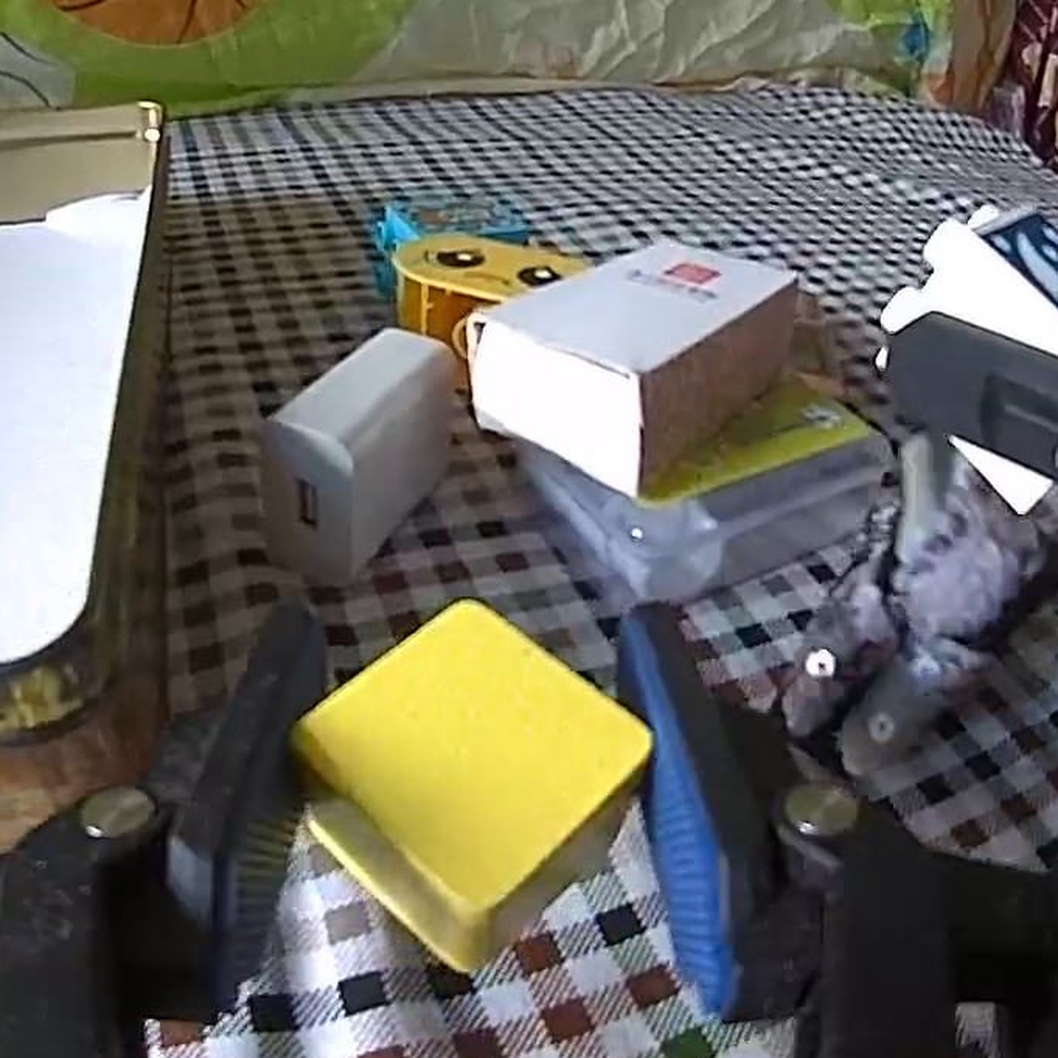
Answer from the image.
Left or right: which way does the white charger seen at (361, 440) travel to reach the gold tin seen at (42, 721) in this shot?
left
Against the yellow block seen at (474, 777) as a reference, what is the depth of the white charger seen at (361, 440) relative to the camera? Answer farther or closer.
farther
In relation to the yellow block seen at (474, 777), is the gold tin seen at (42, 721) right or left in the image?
left
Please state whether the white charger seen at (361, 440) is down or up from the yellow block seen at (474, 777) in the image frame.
up
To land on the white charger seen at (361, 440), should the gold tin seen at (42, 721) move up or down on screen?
up
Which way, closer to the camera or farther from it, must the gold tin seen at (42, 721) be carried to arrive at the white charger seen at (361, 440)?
farther
